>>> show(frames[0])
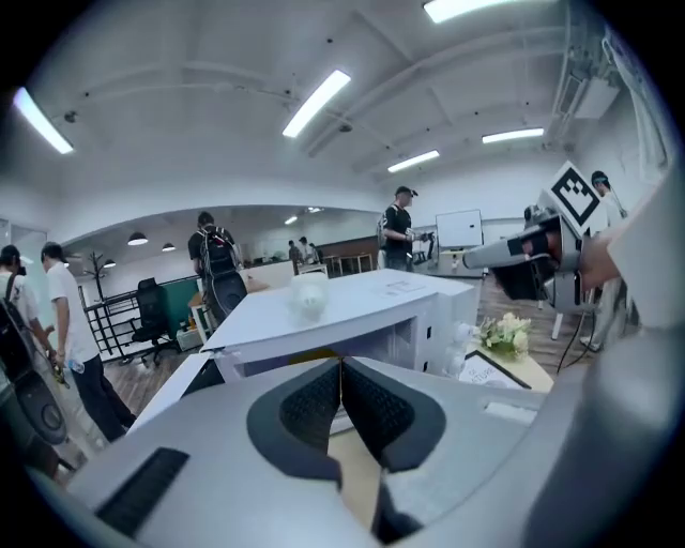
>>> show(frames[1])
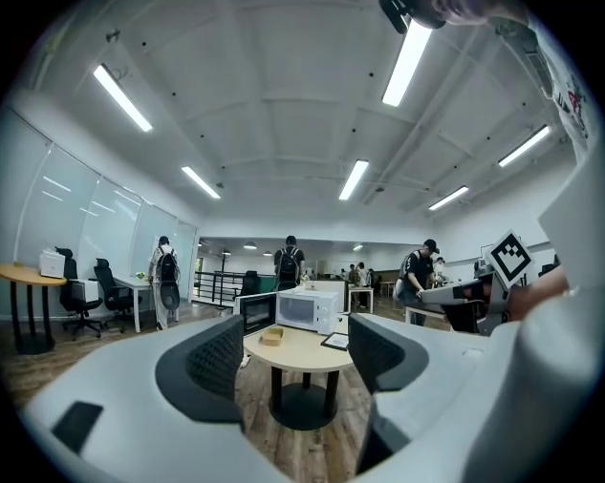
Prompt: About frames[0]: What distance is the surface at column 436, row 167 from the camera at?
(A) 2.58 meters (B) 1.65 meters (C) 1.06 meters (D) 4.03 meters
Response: (D)

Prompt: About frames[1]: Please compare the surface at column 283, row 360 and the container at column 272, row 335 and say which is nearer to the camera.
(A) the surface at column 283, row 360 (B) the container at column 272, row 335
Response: (A)

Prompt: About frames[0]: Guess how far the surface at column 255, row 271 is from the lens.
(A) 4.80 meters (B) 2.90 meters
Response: (B)

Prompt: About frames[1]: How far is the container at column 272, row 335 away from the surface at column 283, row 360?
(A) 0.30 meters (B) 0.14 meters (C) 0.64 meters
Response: (A)

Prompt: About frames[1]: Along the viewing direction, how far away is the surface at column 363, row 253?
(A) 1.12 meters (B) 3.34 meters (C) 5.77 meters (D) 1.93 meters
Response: (C)

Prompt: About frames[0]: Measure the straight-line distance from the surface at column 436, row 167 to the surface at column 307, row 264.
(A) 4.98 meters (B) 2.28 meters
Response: (A)

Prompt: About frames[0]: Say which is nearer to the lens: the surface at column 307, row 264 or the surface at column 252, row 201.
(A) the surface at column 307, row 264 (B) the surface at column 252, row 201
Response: (B)

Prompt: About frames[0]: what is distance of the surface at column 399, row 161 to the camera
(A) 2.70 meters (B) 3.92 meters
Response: (B)

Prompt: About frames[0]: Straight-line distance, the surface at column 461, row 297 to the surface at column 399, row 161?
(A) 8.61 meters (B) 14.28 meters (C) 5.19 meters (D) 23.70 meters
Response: (C)

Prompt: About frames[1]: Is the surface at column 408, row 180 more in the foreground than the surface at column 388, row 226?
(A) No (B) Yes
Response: (B)

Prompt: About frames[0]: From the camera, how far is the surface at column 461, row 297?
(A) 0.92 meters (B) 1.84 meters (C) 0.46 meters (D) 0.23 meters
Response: (D)

